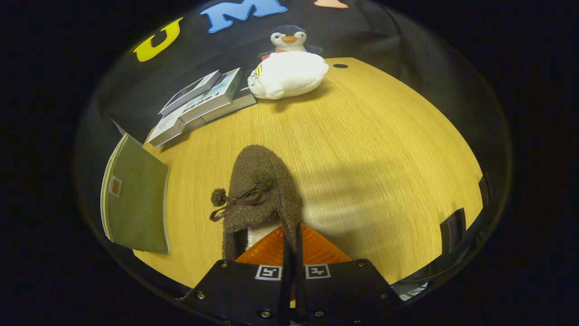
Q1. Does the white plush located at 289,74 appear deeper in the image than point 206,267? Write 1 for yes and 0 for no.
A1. 1

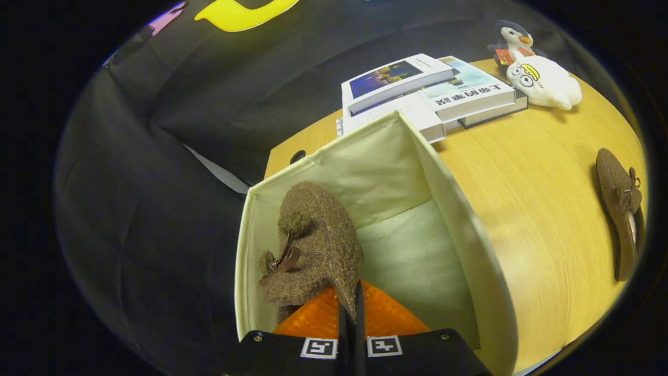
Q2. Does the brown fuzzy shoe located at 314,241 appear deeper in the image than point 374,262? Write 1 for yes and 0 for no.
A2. 0

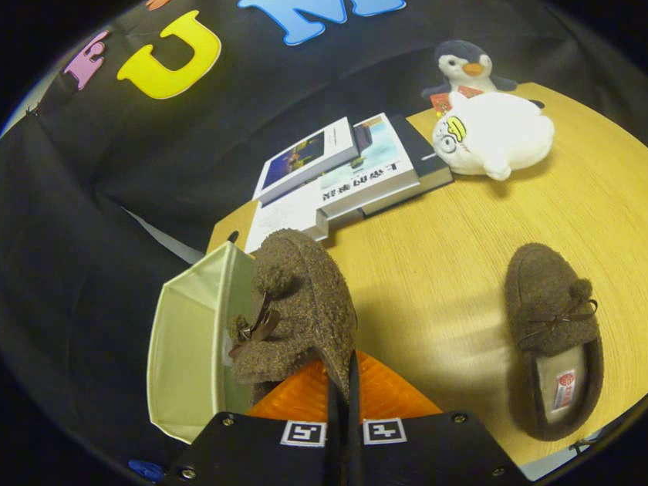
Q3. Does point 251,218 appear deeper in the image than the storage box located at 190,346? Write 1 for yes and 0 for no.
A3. 1

